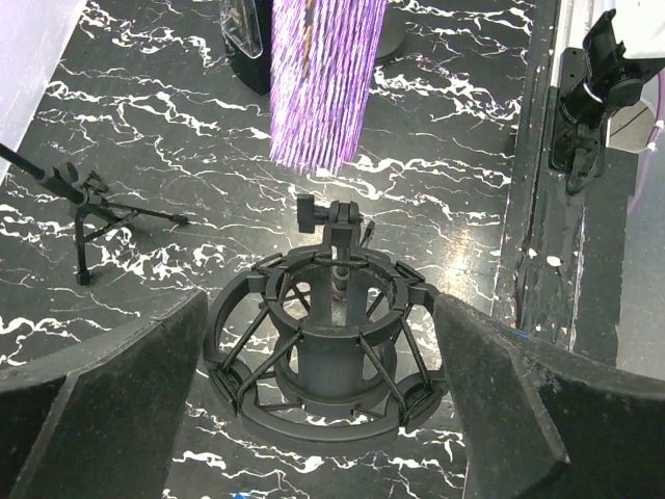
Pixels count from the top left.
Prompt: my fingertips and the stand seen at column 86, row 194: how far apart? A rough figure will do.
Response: Around 42 cm, I'd say.

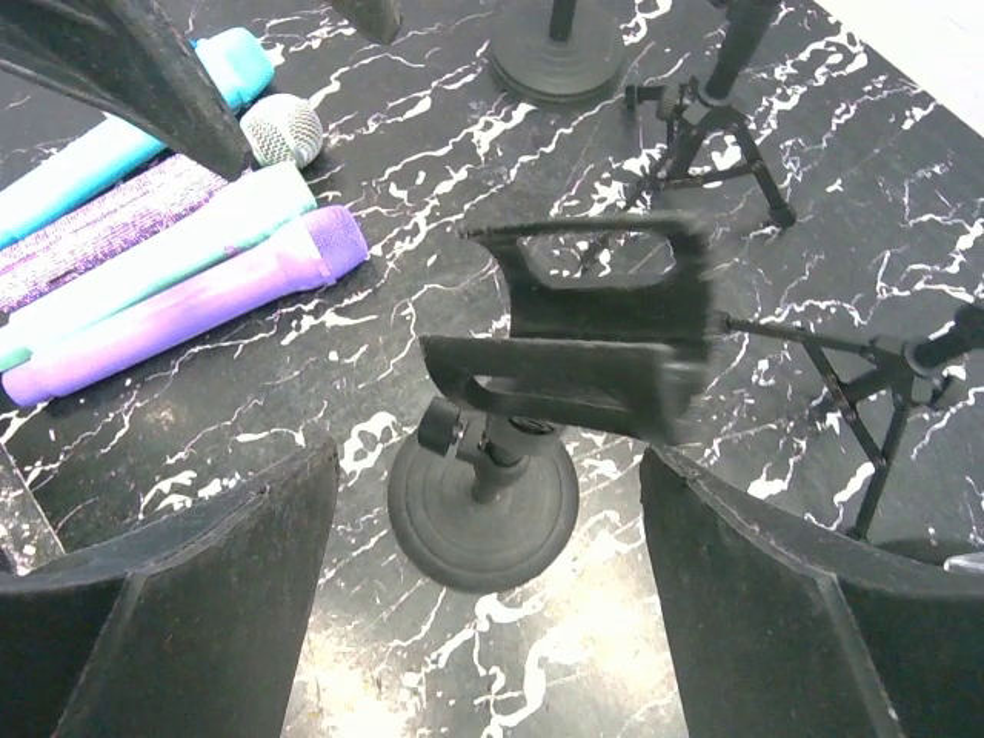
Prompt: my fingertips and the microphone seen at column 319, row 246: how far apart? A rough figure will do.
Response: Around 27 cm, I'd say.

